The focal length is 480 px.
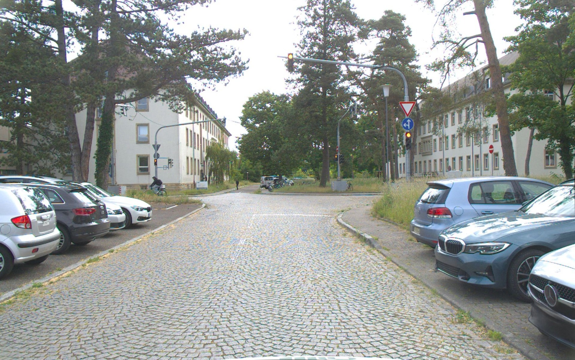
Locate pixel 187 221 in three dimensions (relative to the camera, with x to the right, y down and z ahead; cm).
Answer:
(-413, 167, 1911)

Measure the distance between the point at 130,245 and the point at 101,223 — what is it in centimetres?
178

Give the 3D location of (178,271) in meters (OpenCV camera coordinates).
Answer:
(-1.93, 1.53, 8.24)

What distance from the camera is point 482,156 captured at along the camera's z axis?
2655 inches

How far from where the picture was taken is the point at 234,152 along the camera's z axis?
7609 cm

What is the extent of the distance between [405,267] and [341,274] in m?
1.43

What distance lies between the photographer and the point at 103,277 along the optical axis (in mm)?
7944

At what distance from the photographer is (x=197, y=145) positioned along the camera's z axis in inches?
2740

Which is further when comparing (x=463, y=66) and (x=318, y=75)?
(x=318, y=75)

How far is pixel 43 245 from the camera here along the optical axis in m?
8.18

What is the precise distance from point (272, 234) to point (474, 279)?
7673 millimetres

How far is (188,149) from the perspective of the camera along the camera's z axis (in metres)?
62.4

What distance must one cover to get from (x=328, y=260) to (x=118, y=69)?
64.7 feet

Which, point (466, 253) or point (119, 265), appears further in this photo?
point (119, 265)

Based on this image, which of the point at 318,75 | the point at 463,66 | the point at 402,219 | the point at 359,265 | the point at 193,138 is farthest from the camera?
the point at 193,138

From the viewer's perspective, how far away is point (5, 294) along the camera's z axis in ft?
22.5

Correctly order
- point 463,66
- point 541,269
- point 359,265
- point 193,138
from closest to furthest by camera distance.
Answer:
point 541,269 < point 359,265 < point 463,66 < point 193,138

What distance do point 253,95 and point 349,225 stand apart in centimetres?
5420

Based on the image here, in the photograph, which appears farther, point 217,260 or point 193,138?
point 193,138

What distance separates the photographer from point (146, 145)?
184 feet

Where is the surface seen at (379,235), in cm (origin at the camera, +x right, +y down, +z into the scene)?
(216, 136, 1194)

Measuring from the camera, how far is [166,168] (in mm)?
56302

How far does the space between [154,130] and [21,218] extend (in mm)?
50023
